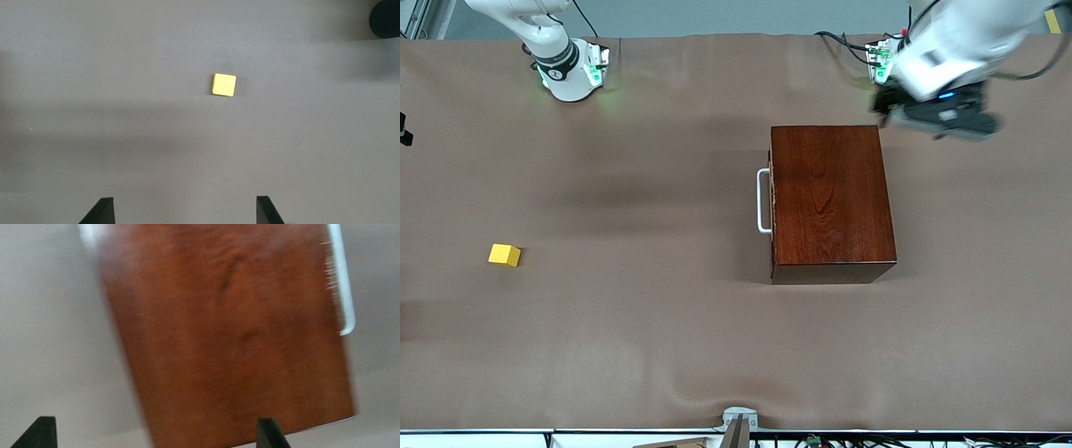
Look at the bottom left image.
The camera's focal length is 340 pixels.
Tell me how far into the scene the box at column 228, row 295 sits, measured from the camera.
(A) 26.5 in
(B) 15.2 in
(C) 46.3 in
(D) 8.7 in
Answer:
B
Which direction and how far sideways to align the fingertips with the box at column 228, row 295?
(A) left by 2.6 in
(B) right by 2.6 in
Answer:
B
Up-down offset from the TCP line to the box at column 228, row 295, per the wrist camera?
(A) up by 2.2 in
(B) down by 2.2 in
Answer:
A
